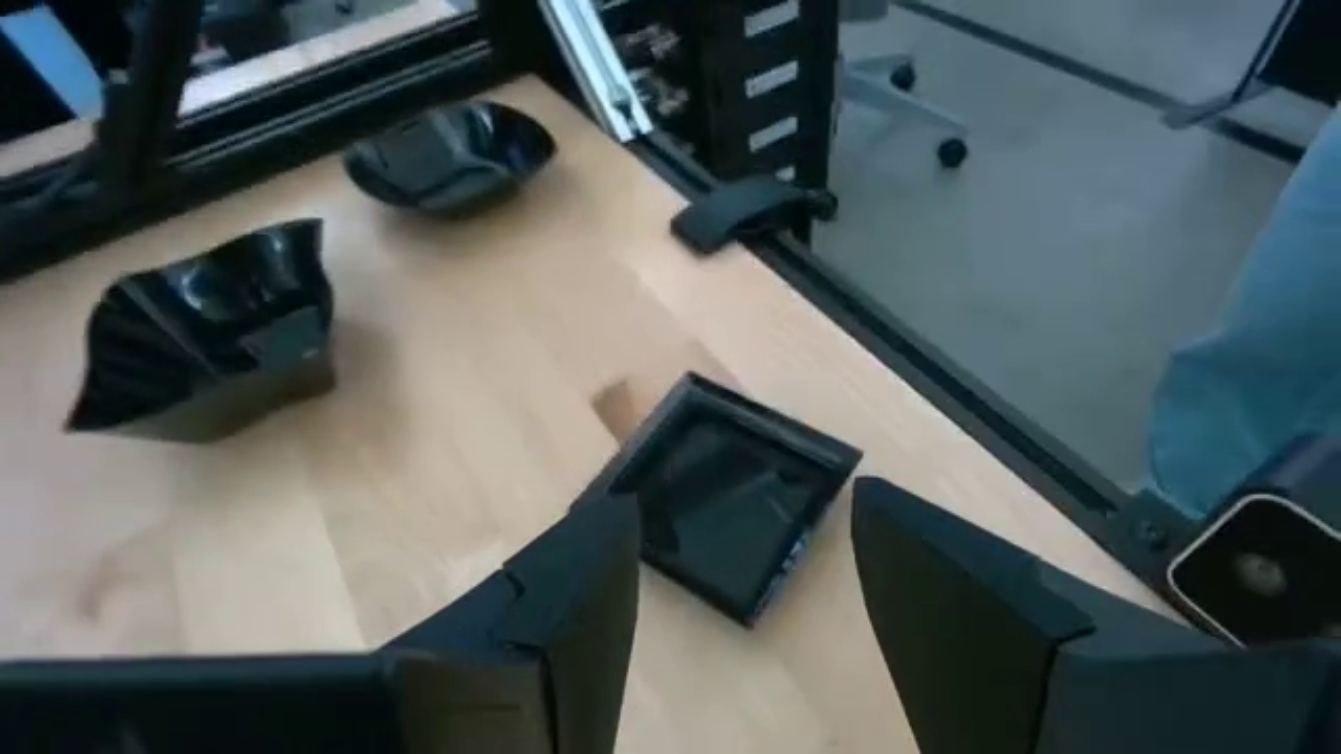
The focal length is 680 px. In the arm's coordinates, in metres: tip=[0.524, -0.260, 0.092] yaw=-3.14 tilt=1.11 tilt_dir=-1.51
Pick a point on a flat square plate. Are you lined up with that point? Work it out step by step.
Flat square plate: at (730, 497)
Going straight down, the gripper lands at: (758, 690)
Gap right in the image ≈ -0.003 m
Gap up in the image ≈ 0.050 m
Image right, in the arm's axes = (cos(yaw), sin(yaw)) = (cos(-3.14), sin(-3.14)) = (-1.000, -0.002)
Image up, in the arm's axes = (-sin(yaw), cos(yaw)) = (0.002, -1.000)
Move = gap right * image right + gap up * image up = -0.003 * (-1.000, -0.002) + 0.050 * (0.002, -1.000) = (0.003, -0.050) m
Goal = tip + move = (0.524, -0.260) + (0.003, -0.050) = (0.527, -0.310) m
Length of the move = sqrt(0.003^2 + (-0.050)^2) = 0.050 m
Lined up (within 0.02 m)? 0.050 >= 0.02, so no
